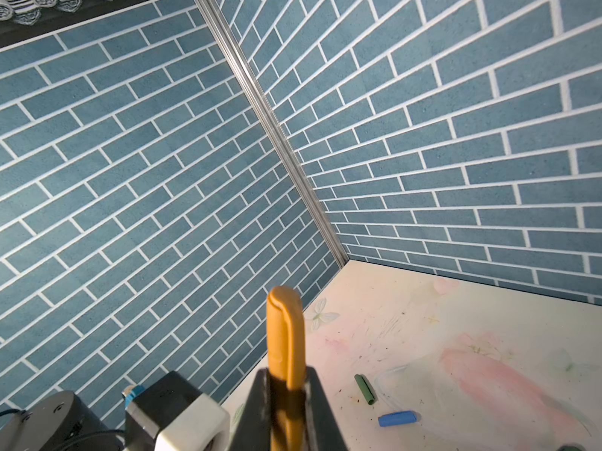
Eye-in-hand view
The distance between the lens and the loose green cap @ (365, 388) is 47.9 cm.
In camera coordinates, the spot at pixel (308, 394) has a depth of 7.7 cm.
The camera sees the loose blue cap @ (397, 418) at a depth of 41.2 cm.
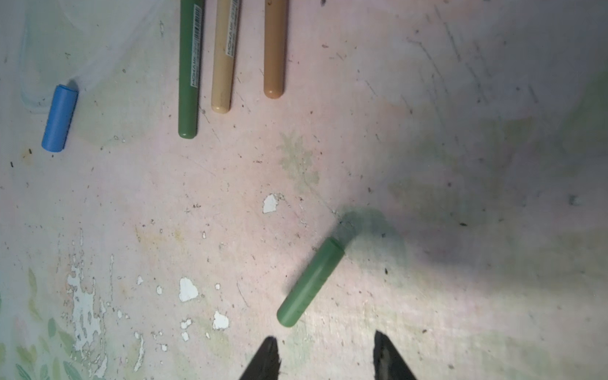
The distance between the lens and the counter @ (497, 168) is 10.4 cm.
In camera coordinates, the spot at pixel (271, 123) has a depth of 15.2 cm.
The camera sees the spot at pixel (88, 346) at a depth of 26.2 cm.
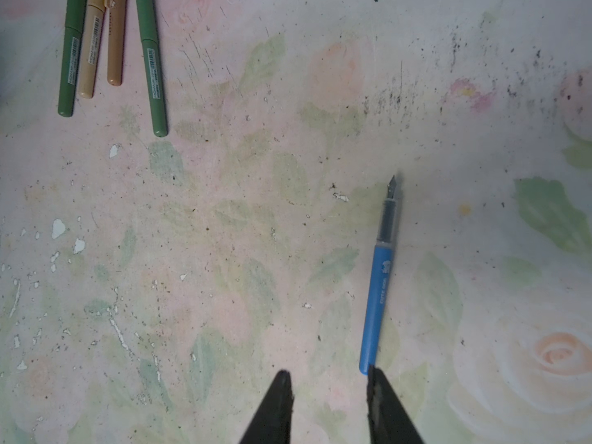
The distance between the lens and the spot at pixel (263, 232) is 22.2 cm.
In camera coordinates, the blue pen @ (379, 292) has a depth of 17.9 cm.
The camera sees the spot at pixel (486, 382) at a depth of 15.8 cm.
